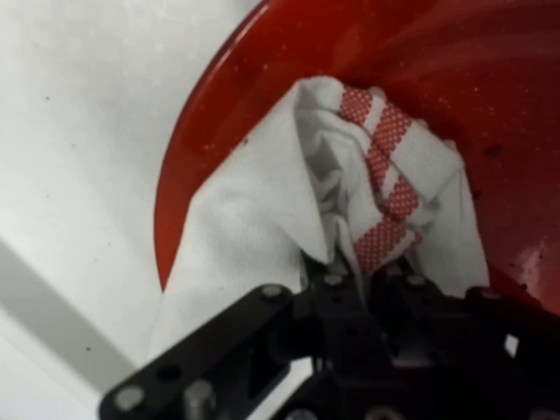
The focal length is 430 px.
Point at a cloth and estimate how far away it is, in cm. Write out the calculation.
Position in the image: (339, 179)
Opposite edges: (185, 227), (464, 171)
Apparent size = sqrt((464 - 185)^2 + (227 - 171)^2) = 285 px
True size: about 10.0 cm
Distance from the camera = focal length * true size / apparent size = 430 * 10.0 / 285 = 15.1 cm
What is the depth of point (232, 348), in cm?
9.9
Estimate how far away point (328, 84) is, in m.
0.143
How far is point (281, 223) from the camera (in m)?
0.143
